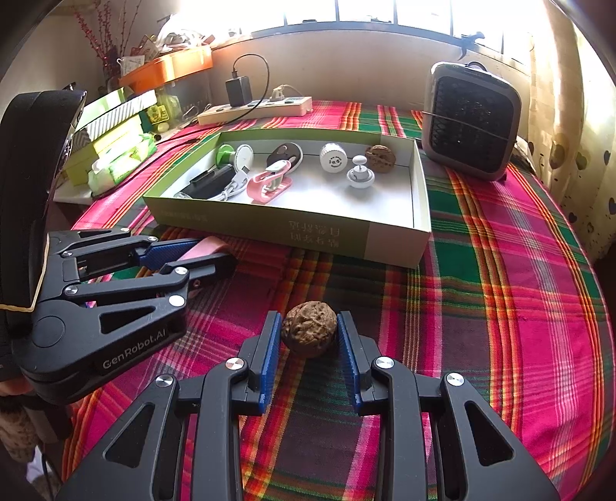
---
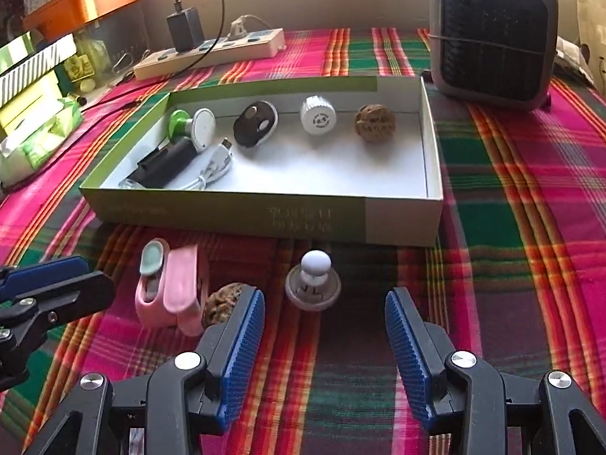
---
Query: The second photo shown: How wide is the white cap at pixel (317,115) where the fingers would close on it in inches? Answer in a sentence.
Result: It's about 1 inch across.
